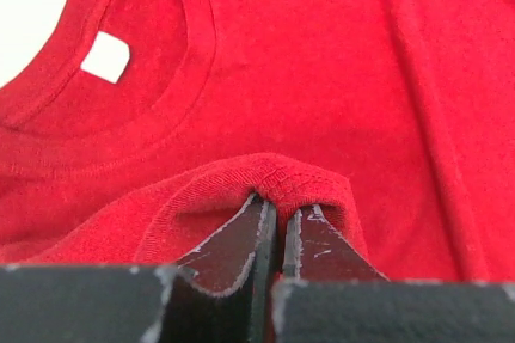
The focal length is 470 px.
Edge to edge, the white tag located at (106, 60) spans 2.3 cm.
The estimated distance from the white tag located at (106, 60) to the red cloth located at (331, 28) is 15.4 cm.
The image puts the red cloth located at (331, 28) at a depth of 33.8 cm.
